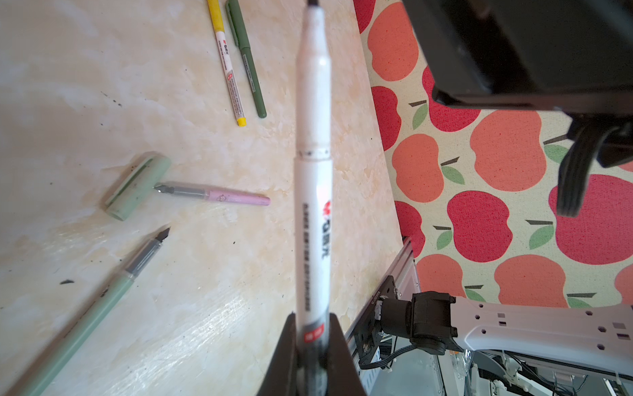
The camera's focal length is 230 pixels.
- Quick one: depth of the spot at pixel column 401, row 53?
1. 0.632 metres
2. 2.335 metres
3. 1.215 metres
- 1
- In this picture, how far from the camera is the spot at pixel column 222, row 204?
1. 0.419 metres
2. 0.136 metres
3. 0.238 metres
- 3
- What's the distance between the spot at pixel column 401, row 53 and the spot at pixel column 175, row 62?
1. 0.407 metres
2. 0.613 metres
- 2
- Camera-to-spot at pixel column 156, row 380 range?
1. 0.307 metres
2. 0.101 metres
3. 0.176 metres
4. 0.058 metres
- 3
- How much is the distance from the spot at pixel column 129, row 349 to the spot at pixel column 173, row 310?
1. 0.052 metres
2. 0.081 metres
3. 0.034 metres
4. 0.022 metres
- 3
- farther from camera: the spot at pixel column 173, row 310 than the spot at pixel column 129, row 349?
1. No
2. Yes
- 2
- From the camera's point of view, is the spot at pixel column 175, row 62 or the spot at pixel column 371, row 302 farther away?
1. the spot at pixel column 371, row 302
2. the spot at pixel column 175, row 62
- 1
